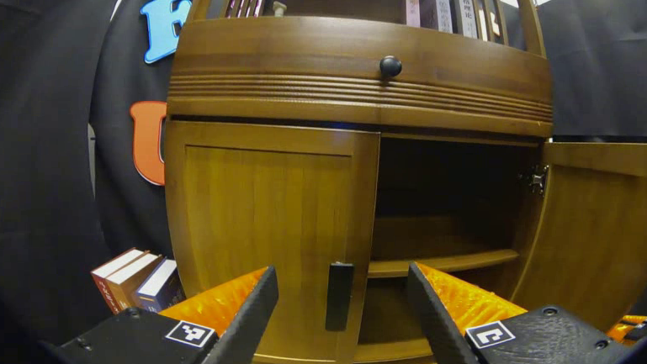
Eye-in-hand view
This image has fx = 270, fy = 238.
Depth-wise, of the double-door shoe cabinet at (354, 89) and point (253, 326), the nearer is point (253, 326).
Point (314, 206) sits 32.2 centimetres from the camera.
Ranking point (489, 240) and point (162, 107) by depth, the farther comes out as point (162, 107).
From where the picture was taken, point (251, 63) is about 28.3 centimetres away.
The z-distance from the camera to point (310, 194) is 31.8 centimetres.
